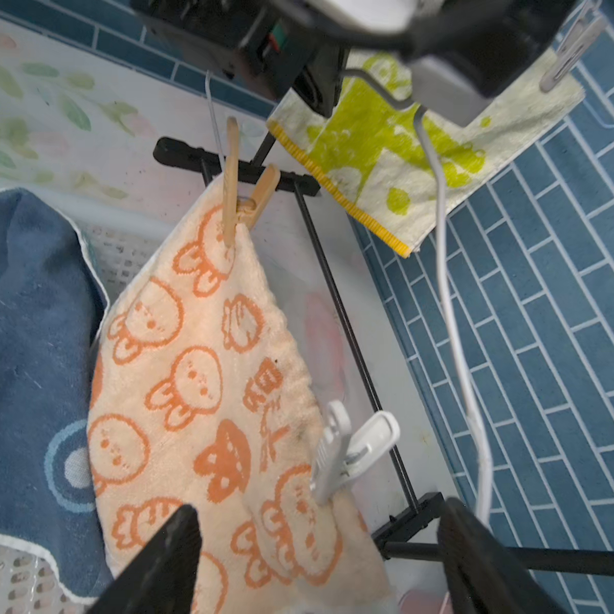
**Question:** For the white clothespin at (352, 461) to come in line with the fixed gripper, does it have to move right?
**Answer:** nope

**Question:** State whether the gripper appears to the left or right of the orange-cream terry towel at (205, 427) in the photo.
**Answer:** right

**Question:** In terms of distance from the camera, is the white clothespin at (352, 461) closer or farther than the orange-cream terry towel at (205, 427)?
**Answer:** closer

